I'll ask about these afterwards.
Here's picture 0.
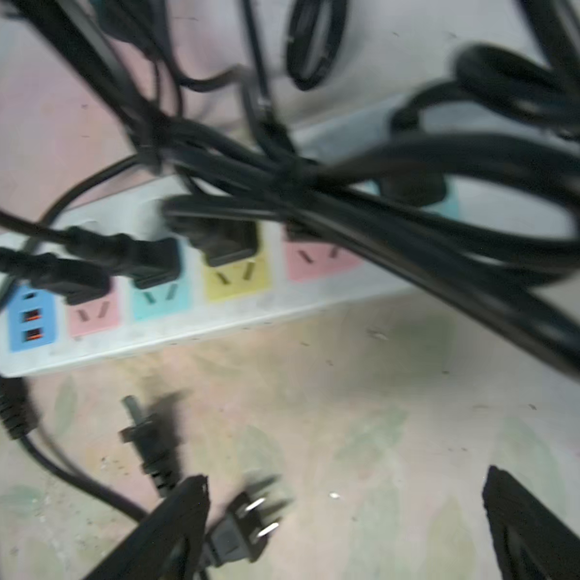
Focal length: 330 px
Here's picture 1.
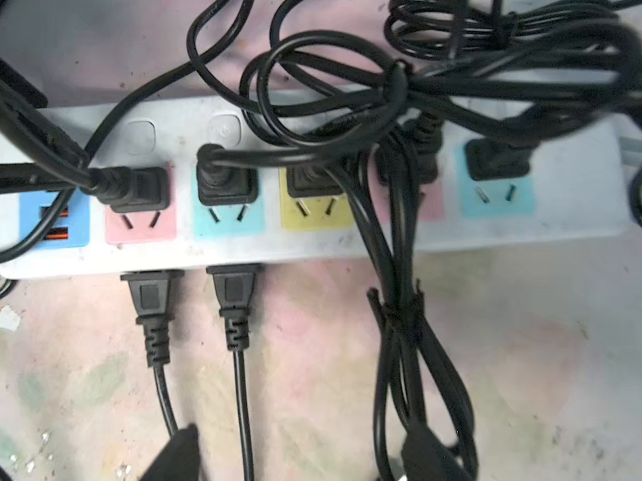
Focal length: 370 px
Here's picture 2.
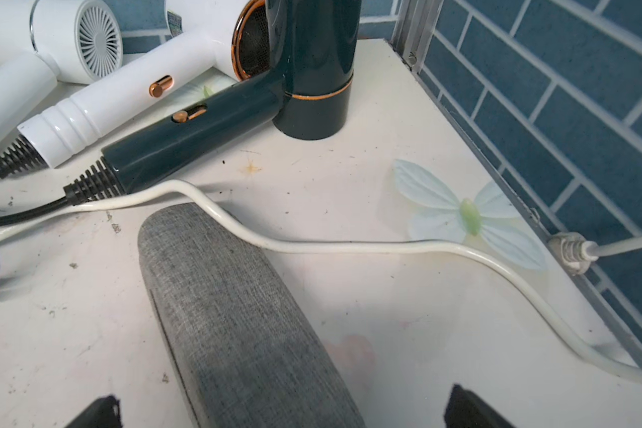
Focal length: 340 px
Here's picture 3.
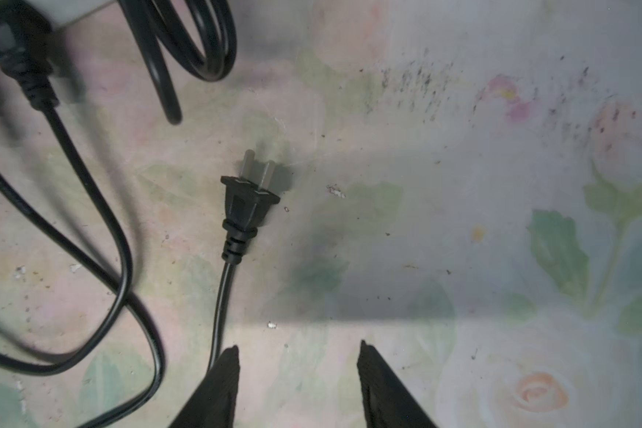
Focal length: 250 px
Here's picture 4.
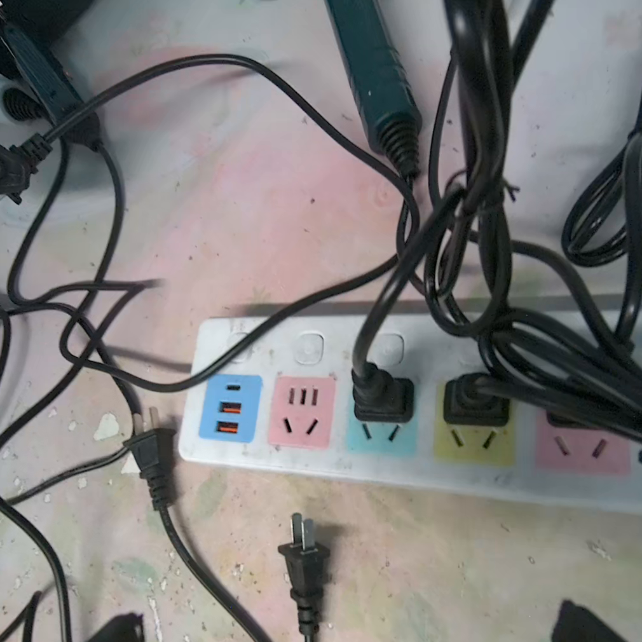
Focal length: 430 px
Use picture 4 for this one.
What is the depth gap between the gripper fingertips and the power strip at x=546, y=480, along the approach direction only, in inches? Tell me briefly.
3.1 inches from the fingertips.
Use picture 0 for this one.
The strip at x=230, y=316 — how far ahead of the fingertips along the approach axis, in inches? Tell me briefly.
About 2.7 inches along the axis.
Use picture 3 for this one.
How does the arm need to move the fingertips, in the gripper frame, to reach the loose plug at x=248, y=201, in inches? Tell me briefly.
Looks like 0.9 inches left, 1.5 inches up and 1.9 inches forward.
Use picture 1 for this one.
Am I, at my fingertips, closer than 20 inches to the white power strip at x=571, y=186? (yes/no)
yes
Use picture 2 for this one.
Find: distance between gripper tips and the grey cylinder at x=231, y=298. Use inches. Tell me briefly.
2.7 inches away.
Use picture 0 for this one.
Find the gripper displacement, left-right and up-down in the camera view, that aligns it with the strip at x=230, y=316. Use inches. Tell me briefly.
About 1.9 inches left and 0.5 inches up.
